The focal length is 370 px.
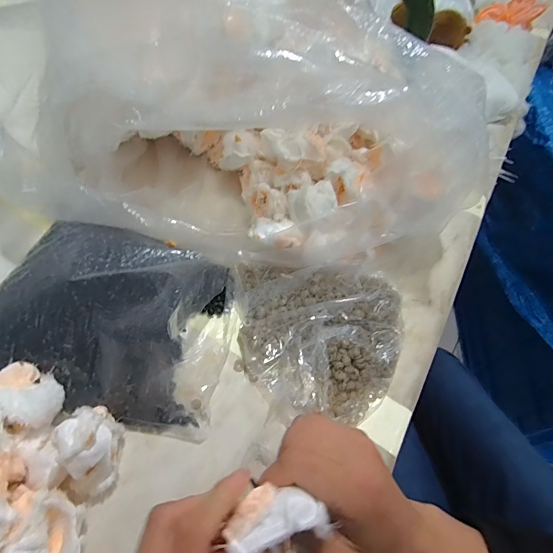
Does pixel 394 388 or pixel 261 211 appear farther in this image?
pixel 261 211

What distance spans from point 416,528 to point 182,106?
43.2 centimetres

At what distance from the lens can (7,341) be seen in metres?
0.330

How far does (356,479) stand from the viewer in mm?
229

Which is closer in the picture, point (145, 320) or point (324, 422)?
point (324, 422)

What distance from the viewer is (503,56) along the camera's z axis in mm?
628

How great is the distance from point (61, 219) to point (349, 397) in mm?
353

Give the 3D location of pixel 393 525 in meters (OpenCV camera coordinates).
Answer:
(0.073, 0.155, 0.232)

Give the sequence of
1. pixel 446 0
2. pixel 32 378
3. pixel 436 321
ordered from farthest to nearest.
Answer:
pixel 446 0, pixel 436 321, pixel 32 378

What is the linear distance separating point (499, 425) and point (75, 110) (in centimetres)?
64.9

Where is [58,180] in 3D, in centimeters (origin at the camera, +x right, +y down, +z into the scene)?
(-23.6, -10.4, 41.0)

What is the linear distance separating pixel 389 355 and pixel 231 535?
206 mm

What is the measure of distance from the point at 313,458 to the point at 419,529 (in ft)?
0.308

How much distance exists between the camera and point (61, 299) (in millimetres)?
340

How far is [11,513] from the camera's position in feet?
0.825

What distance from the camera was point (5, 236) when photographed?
1.429 feet

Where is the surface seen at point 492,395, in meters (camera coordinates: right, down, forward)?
(0.564, 0.309, 0.957)

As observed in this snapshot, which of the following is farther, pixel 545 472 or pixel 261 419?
pixel 545 472

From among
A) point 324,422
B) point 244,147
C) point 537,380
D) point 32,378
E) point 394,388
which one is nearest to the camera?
point 324,422

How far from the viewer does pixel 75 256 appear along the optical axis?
0.365m

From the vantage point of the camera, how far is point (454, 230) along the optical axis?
1.538 ft

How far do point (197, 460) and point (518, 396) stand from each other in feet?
2.843

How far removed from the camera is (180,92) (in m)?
0.401
